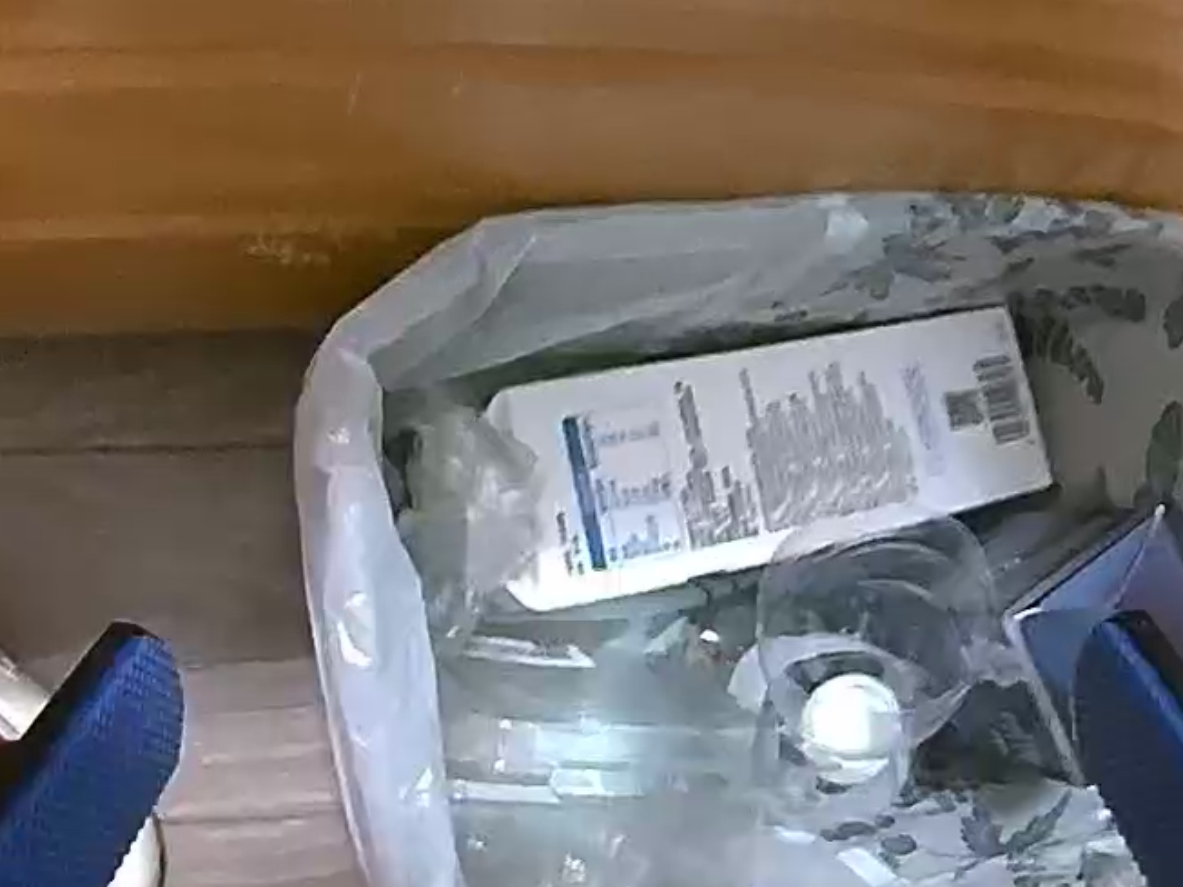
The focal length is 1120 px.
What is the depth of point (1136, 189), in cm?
29.3
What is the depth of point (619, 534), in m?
0.331
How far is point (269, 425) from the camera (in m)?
0.393
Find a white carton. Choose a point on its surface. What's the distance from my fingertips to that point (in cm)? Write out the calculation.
Where the fingertips would meet: at (618, 611), depth ≈ 13.1 cm
White carton: at (766, 454), depth ≈ 35.1 cm
Ahead = object depth − fingertip depth = 35.1 − 13.1 = 22.0 cm
Right of the fingertips ≈ 4.6 cm
Down from the fingertips ≈ 0.8 cm
Straight-line distance = √(ahead² + right² + down²) = √(22.0² + 4.6² + 0.8²) = 22.5 cm
